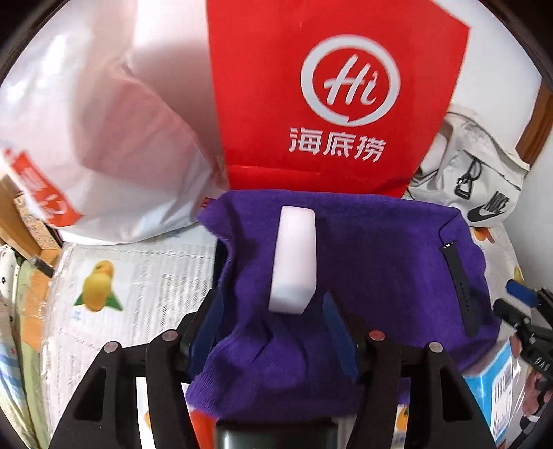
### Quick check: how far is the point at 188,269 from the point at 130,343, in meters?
It's about 0.102 m.

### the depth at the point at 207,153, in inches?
8.5 in or so.

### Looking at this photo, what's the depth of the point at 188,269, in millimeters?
Its depth is about 205 mm.

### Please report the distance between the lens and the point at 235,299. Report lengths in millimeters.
177 mm.

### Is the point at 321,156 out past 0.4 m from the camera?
no

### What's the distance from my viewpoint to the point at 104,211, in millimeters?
That's 138 mm.

